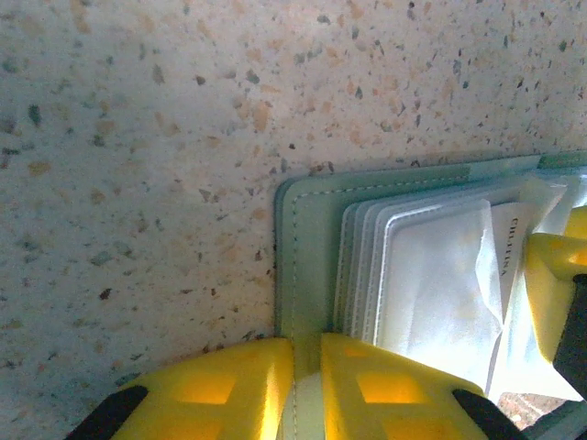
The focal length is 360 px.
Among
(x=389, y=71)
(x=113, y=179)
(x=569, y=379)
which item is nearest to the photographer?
(x=113, y=179)

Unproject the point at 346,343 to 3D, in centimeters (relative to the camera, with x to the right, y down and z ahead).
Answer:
(1.2, 2.8, 8.1)

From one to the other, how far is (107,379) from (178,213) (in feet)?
0.12

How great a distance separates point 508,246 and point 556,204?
28 millimetres

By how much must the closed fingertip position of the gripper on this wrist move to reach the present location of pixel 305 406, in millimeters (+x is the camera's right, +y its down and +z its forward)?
(2, 15, 0)

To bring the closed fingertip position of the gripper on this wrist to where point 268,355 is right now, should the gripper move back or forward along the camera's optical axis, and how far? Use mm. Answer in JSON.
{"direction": "back", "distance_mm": 17}

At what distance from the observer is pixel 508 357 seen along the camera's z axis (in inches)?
4.83

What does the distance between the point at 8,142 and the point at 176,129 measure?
24 millimetres

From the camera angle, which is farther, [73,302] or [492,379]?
[492,379]

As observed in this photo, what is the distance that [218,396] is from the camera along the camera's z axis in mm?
70

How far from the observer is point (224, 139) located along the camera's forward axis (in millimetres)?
68

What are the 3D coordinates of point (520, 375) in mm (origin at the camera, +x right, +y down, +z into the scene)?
(86, 59, 134)

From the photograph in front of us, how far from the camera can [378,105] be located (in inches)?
3.30

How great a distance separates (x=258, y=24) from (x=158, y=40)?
0.060 feet

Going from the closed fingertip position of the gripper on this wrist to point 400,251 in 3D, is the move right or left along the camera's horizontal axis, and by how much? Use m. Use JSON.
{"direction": "right", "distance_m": 0.022}

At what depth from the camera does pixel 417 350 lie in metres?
0.09

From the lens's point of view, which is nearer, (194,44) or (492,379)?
(194,44)

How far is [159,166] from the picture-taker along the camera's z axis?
0.208 feet

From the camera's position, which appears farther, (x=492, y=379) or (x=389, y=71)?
(x=492, y=379)

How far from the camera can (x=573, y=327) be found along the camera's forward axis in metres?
0.10

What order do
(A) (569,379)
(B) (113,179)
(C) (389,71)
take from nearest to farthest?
(B) (113,179) < (C) (389,71) < (A) (569,379)

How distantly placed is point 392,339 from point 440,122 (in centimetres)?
5.8

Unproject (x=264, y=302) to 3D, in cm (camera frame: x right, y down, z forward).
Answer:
(-0.7, 2.0, 8.4)

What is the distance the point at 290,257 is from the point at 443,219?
3.7 cm

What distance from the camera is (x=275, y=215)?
0.257ft

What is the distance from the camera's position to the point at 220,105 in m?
0.07

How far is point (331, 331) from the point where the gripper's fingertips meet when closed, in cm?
1.1
